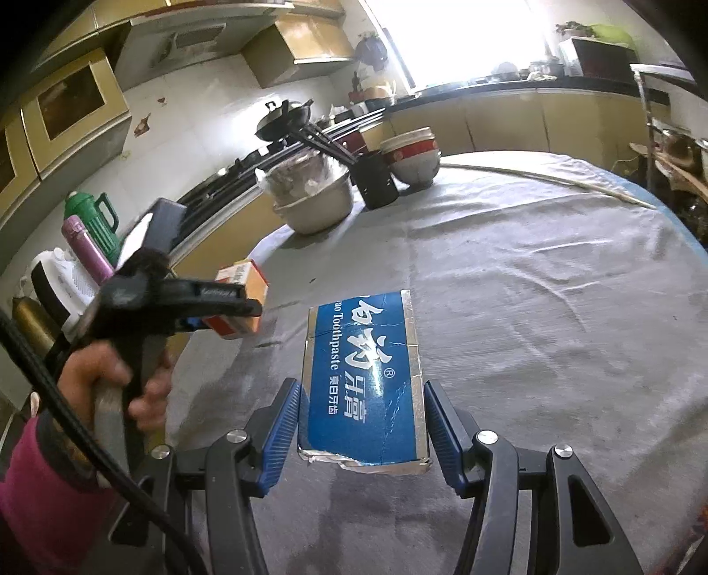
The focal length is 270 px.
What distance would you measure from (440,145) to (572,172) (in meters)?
1.139

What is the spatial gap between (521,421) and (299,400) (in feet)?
0.467

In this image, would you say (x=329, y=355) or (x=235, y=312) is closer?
(x=329, y=355)

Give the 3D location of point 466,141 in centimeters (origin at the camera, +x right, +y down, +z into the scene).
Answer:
(59.8, -80.3, 123.7)

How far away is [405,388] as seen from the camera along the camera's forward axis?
0.106 metres

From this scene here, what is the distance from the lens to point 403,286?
0.975ft

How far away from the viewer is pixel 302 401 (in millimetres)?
110

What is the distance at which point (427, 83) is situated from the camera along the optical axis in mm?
1568

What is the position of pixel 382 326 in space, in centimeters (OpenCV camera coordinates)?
(1.4, 1.9, 13.0)

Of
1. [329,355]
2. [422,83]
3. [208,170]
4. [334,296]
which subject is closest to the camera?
[329,355]

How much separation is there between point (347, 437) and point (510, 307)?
190mm

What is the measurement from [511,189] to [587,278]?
239mm

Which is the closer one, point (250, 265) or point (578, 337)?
point (578, 337)

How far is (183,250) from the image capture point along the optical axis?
570 mm

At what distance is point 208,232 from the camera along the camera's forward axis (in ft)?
2.046

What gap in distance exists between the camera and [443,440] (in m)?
0.080

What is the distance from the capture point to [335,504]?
0.472 feet
